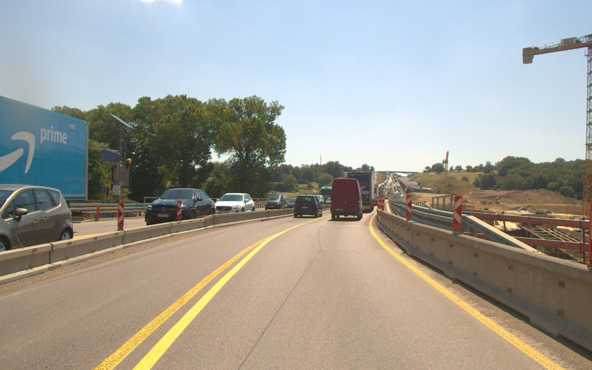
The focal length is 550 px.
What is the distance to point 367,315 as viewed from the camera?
7.07 metres

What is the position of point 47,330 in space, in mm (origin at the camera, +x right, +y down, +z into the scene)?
(-2749, 1528, 6147)

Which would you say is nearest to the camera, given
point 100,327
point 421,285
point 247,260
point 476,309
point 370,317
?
point 100,327

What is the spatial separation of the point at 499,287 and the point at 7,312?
22.1 ft

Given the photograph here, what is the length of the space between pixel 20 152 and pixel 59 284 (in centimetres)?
914

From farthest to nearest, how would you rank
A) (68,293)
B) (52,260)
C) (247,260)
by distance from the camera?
(247,260), (52,260), (68,293)

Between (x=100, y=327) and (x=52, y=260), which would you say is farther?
(x=52, y=260)

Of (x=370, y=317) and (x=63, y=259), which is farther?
(x=63, y=259)

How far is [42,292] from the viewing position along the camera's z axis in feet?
27.8

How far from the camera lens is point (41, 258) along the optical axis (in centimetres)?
1017

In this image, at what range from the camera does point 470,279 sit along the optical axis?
30.0 feet

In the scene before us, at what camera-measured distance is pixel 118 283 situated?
9.28 meters

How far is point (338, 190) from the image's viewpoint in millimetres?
35395

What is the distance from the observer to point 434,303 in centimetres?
781

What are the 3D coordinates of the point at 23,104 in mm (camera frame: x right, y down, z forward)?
(-8261, -2316, 16943)

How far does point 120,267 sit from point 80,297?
130 inches

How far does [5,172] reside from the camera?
1604cm

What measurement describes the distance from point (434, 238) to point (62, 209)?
8.71m

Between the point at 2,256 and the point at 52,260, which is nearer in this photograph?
the point at 2,256

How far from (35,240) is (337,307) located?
5.65m

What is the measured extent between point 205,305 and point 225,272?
3158 mm

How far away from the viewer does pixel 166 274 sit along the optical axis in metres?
10.3

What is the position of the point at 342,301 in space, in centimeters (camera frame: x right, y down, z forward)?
(66, 158, 784)
